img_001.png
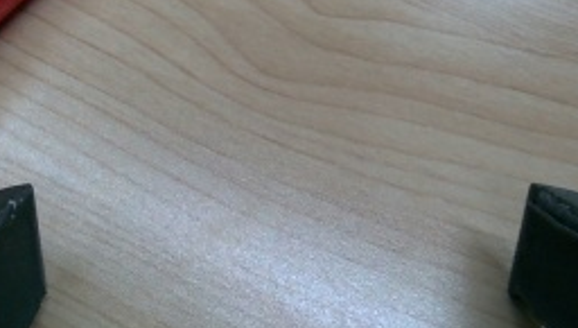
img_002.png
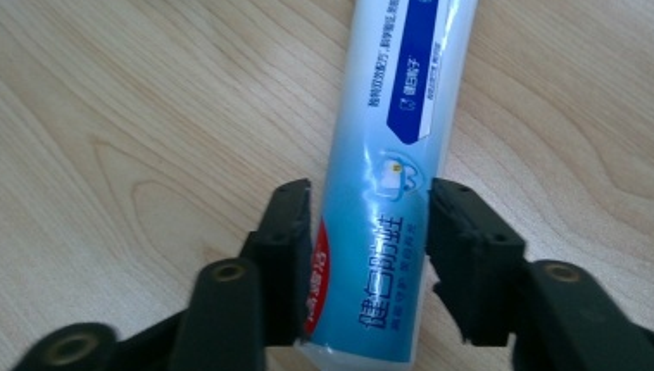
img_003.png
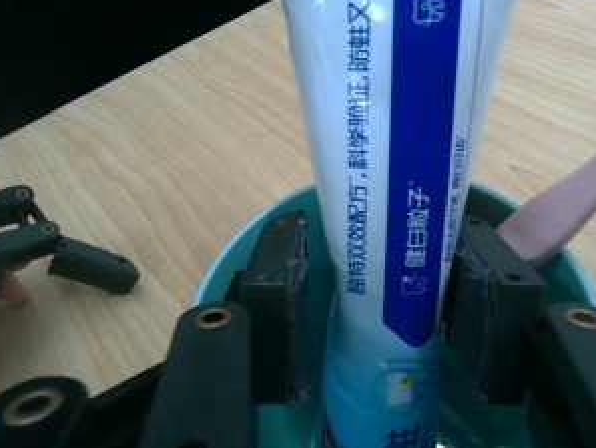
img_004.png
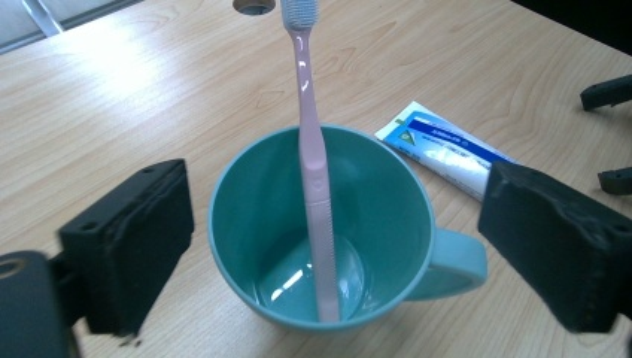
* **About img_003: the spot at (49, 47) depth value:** 65.1 cm
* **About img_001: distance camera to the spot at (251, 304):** 9.6 cm
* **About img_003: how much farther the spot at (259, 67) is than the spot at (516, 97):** 9.3 cm
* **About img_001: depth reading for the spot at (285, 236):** 10.4 cm
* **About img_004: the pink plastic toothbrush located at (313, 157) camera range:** 14.4 cm
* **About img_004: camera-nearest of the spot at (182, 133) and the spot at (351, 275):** the spot at (351, 275)
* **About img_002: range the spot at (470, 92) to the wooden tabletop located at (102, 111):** 15.9 cm
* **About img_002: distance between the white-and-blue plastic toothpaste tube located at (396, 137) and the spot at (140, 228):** 10.9 cm
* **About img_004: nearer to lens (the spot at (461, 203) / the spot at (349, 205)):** the spot at (349, 205)
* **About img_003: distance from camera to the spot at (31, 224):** 22.2 cm
